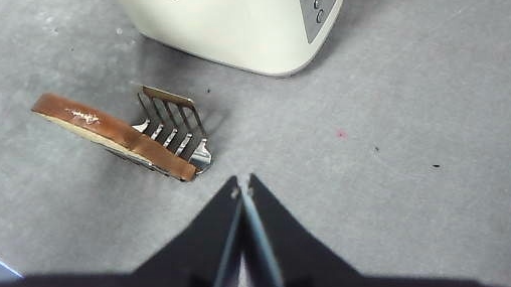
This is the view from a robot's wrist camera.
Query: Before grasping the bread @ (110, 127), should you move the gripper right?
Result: no
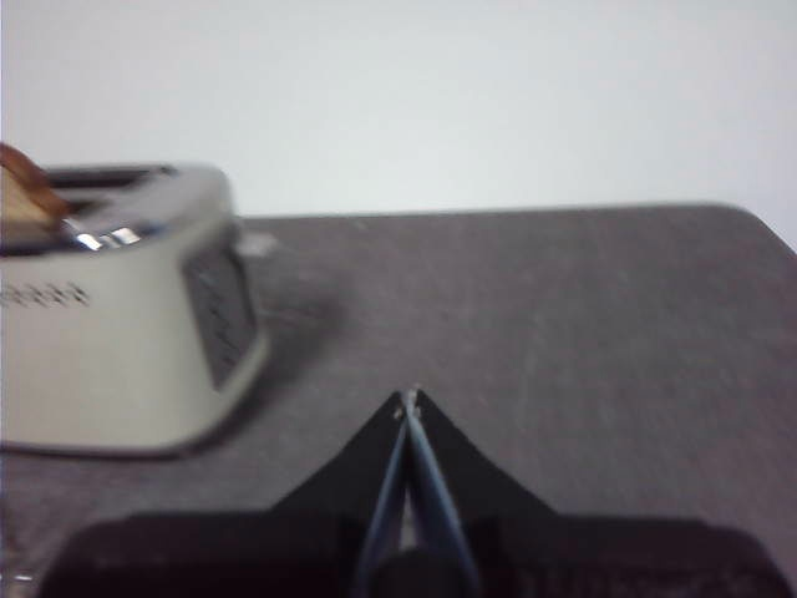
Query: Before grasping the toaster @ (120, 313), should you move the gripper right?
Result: no
